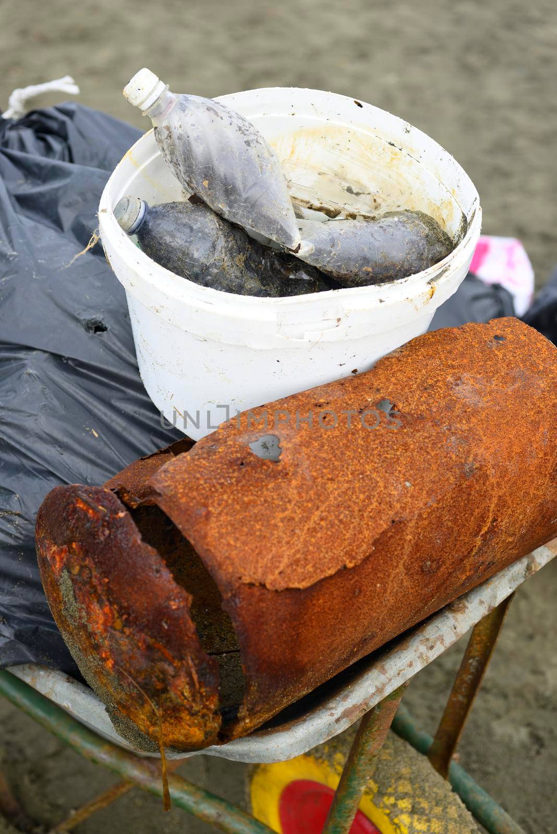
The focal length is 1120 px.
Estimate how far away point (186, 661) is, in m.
0.701
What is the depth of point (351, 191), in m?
1.001
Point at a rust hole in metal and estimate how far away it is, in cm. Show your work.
Pixel: (200, 603)
Edges: (152, 504), (242, 700)
Size in the image = sqrt((242 - 152)**2 + (700 - 504)**2) = 216 px
Real size ~ 16.0 cm
Distance from the camera = focal length * real size / size in the image = 1120 * 16.0 / 216 = 83.0 cm
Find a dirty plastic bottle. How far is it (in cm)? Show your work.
Pixel: (213, 250)
Edges: (114, 210), (328, 289)
Size in the image = sqrt((328 - 114)**2 + (289 - 210)**2) = 228 px
Real size ~ 17.2 cm
Distance from the camera = focal length * real size / size in the image = 1120 * 17.2 / 228 = 84.5 cm
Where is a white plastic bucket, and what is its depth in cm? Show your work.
Pixel: (288, 331)
Edges: (142, 378), (435, 144)
Size in the image = sqrt((435 - 142)**2 + (378 - 144)**2) = 375 px
Real size ~ 27.8 cm
Distance from the camera = focal length * real size / size in the image = 1120 * 27.8 / 375 = 83.0 cm
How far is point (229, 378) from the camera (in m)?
0.819
